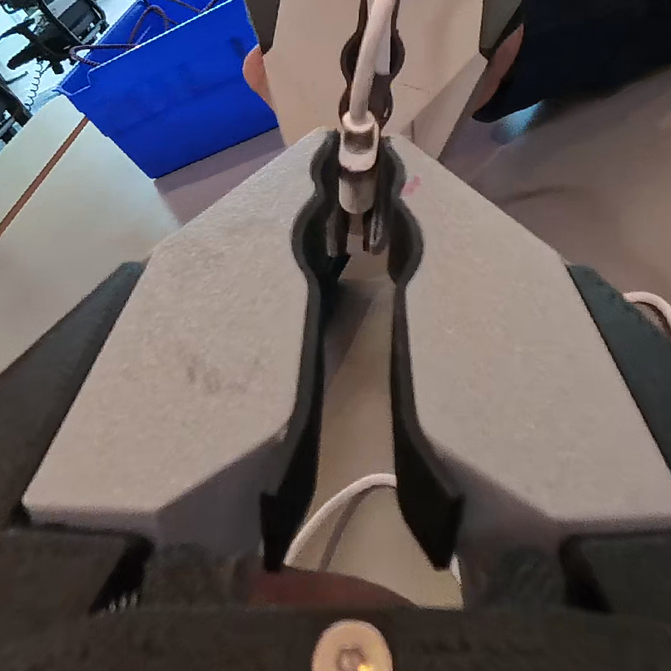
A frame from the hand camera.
Which sits in front relative to the camera, the spot at pixel (572,12) or the spot at pixel (128,243)? Use a full sentence.
Answer: Of the spot at pixel (572,12) and the spot at pixel (128,243), the lower depth value goes to the spot at pixel (572,12).
The spot at pixel (55,459): more than 2in from the lens or not?
Answer: Yes
Work out which of the spot at pixel (393,151) and the spot at pixel (148,107) is closer to the camera. Use a full sentence.
Answer: Checking the spot at pixel (393,151) against the spot at pixel (148,107), the one with less depth is the spot at pixel (393,151).
